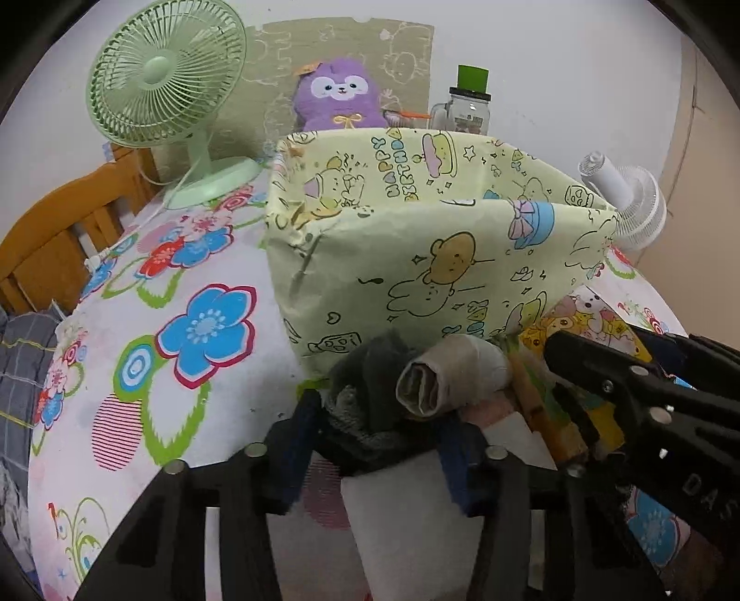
Tell which is farther away: the spot at pixel [341, 153] or the box at [440, 241]. The spot at pixel [341, 153].
What distance separates the spot at pixel [505, 278] from the camera? 11.8 cm.
Give the 3D distance separating the box at [440, 241] and the spot at pixel [505, 278]. 4.9 cm.
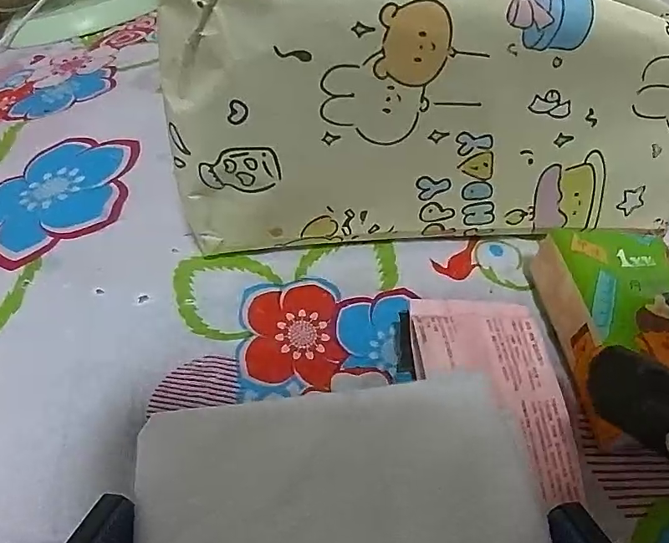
What distance separates the spot at pixel [155, 328] from the camera? 15.1 cm.
Give the 3D distance separating the pink packet at [508, 375] and the spot at pixel [459, 446]. 4.2 cm.
